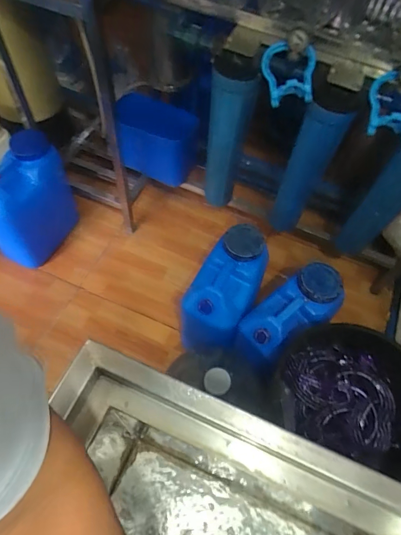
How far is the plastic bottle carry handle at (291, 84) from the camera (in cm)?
81.6
